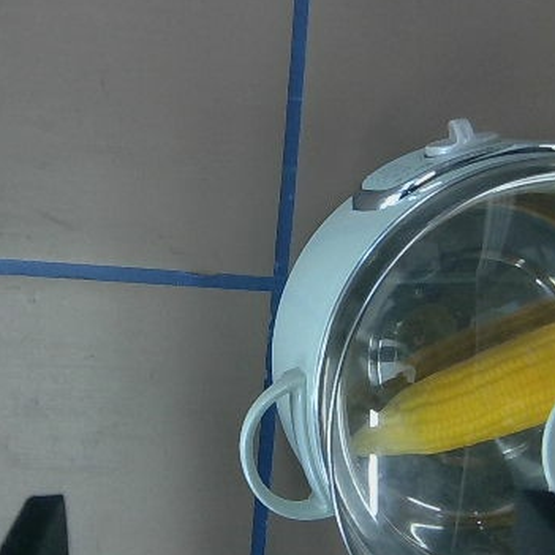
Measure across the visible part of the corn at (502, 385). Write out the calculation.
Actual size ≈ 4.5 cm
Edges: (488, 350), (521, 429)
Size in pixels = √((521 − 488)² + (429 − 350)²) = 86 px
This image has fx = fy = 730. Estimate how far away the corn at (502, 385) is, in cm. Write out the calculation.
Distance from the camera = focal length × actual size ÷ size in pixels = 730 × 4.5 ÷ 86 = 38.2 cm
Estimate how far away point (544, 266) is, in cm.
44.1
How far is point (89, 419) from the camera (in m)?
0.470
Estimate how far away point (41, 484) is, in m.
0.470
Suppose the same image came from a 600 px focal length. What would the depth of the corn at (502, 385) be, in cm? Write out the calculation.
Distance from the camera = focal length × actual size ÷ size in pixels = 600 × 4.5 ÷ 86 = 31.4 cm
